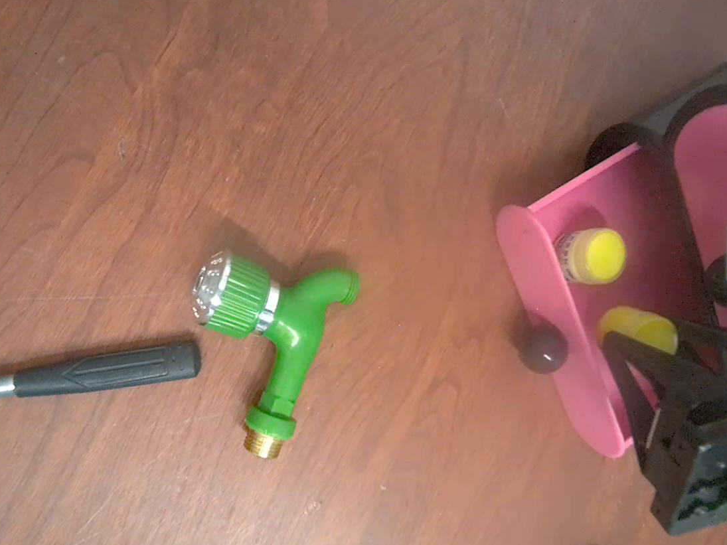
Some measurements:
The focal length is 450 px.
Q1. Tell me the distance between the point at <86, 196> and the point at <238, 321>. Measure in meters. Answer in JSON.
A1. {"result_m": 0.096}

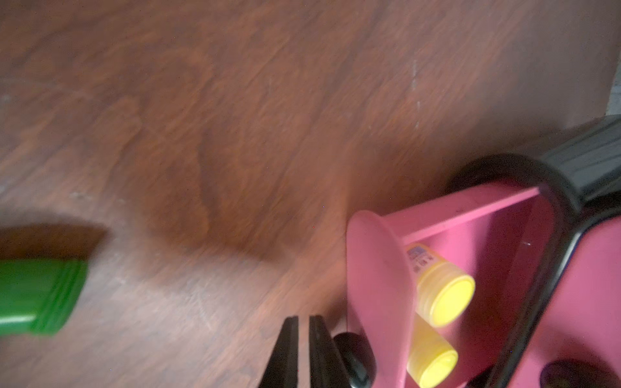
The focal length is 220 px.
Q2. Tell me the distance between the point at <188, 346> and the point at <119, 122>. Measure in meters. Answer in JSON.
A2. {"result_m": 0.094}

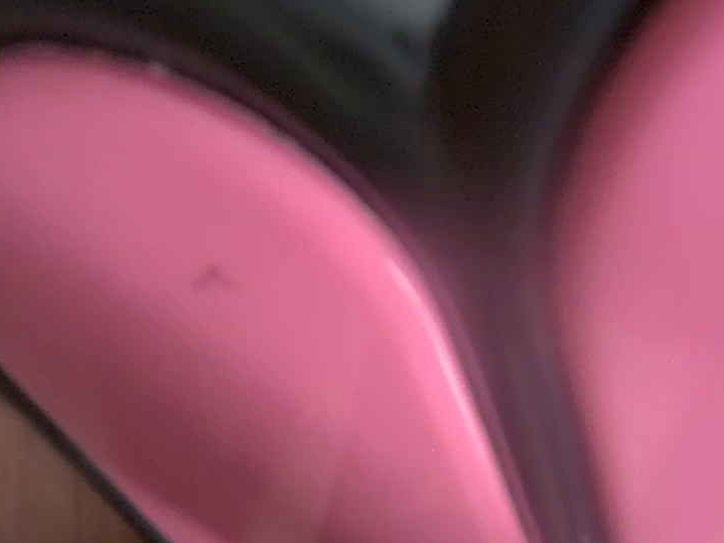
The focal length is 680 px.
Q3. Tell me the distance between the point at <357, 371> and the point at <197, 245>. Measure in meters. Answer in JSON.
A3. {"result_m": 0.016}

